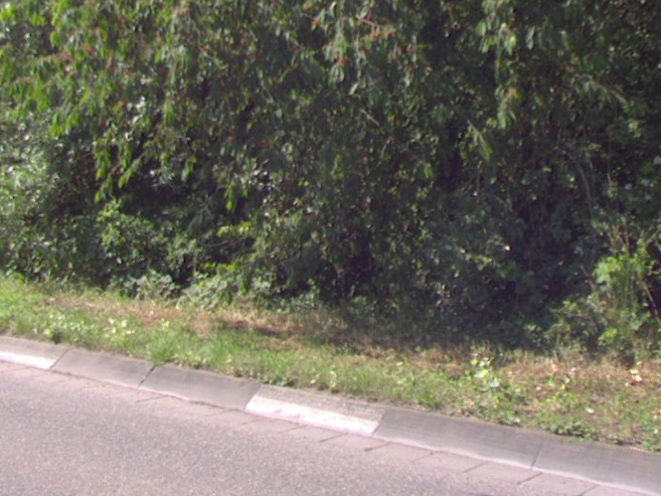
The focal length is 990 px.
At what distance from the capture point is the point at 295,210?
12018 millimetres

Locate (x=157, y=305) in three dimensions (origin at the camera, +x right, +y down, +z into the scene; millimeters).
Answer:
(-1996, 632, 11411)

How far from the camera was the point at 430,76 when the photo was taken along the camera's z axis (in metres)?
8.89

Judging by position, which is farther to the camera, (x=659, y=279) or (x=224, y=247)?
(x=224, y=247)

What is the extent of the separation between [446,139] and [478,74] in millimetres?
2204

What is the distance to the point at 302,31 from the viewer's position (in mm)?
9017

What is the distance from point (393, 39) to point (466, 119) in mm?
1183

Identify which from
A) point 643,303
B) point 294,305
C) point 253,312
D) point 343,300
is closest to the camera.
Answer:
point 643,303

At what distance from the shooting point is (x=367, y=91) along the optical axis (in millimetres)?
8816

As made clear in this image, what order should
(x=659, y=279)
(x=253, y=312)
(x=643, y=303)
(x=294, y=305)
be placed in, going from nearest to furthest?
(x=643, y=303) < (x=659, y=279) < (x=253, y=312) < (x=294, y=305)

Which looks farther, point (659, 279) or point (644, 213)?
point (644, 213)

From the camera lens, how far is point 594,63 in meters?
8.96

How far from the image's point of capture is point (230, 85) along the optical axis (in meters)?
10.3

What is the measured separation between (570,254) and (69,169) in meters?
6.36

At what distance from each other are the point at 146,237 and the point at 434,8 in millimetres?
4718

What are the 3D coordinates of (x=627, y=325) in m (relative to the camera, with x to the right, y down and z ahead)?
(2.48, 0.62, 8.58)

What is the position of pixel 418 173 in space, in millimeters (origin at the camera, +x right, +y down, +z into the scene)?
(848, -711, 9644)

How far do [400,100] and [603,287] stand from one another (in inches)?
104

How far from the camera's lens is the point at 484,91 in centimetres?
952

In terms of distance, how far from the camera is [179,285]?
12584mm

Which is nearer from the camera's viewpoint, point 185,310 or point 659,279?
point 659,279

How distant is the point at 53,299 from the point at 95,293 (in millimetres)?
997

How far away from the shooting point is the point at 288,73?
29.2 feet
